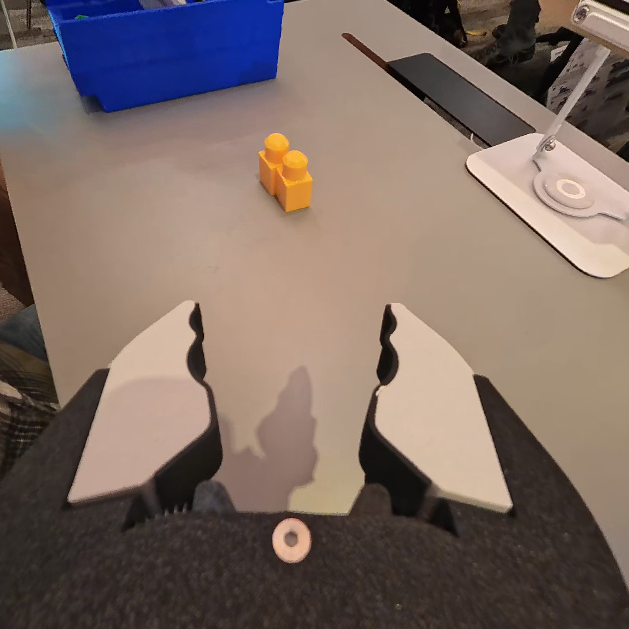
Input: Which object lies further away from the lens, the spot at column 36, row 393 or the spot at column 540, row 109? Tell me briefly.
Output: the spot at column 540, row 109
Input: I'm wondering how far the spot at column 406, row 280 is from the spot at column 260, row 222. Tell me briefly.
Output: Just about 17.6 cm.
Input: Given the spot at column 614, row 66 and the spot at column 260, row 222, return the one farther from the camera. Tell me briefly.
Output: The spot at column 614, row 66, I'd say.
Input: I want to know how far the spot at column 406, row 280 is from the camera. Tell me briefly.
Output: Roughly 34.1 cm from the viewpoint.
Input: Depth estimate for the spot at column 171, row 203, please. Tell me briefly.
Output: 35.8 cm, roughly.
Input: Estimate the distance from the camera to the spot at column 99, row 227. Tell me briefly.
Output: About 33.1 cm.
